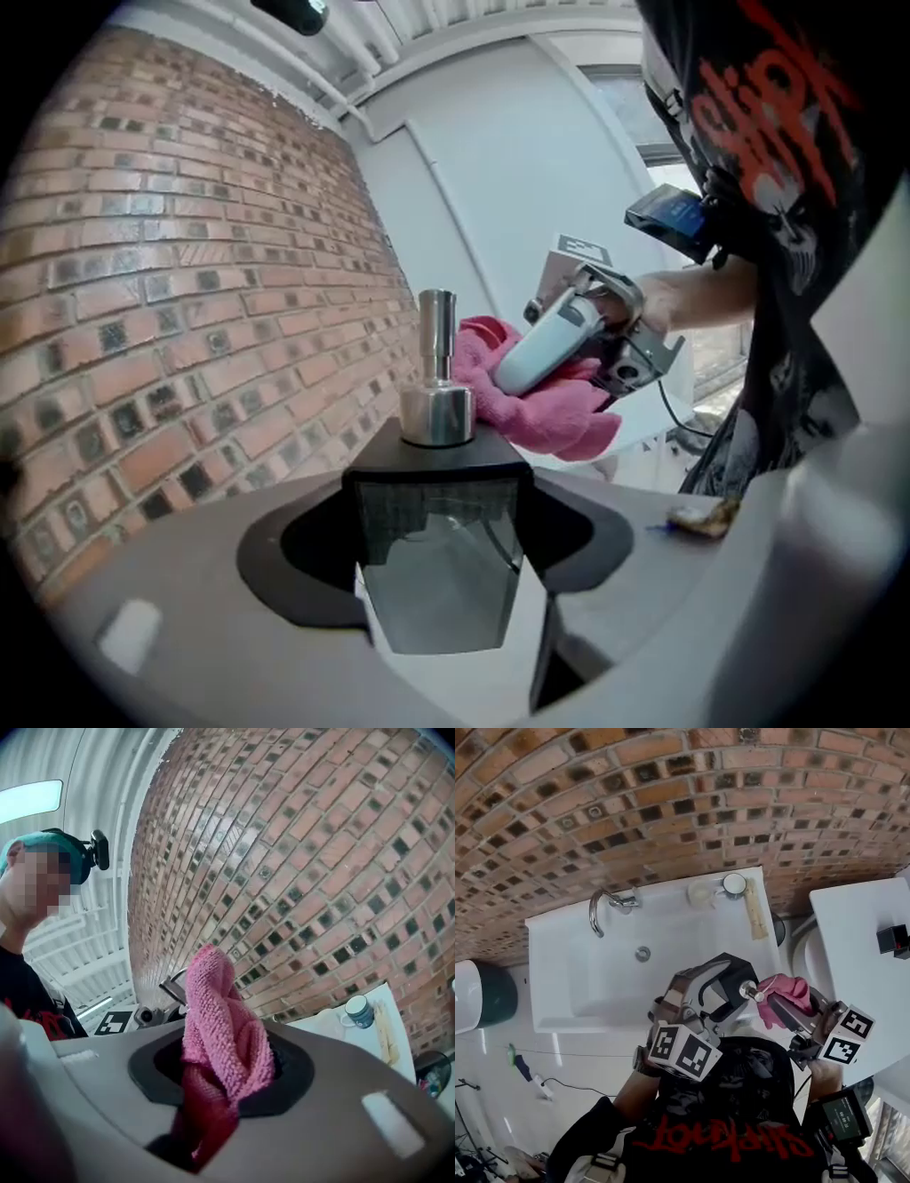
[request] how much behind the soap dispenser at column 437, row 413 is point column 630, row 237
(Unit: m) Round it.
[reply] 0.71
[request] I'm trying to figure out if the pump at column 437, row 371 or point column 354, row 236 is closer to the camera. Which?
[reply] pump at column 437, row 371
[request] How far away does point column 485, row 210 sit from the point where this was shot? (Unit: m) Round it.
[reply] 0.92
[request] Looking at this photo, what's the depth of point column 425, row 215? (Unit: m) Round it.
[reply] 0.99
